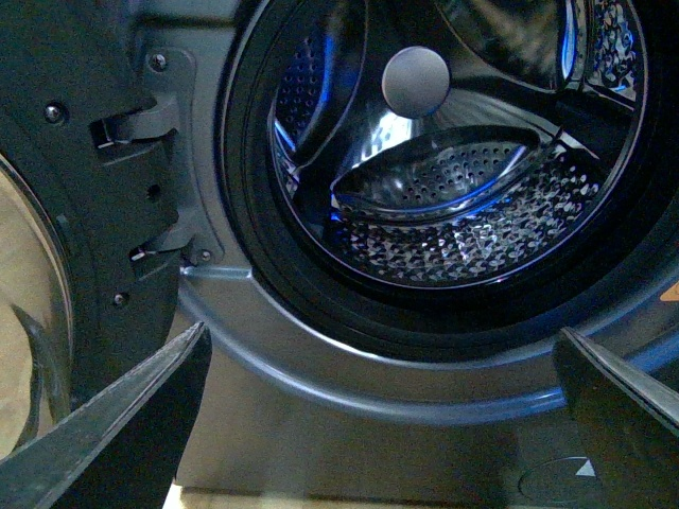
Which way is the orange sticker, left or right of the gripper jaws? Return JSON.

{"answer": "right"}

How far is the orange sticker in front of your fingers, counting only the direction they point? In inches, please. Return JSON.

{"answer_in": 7.9}

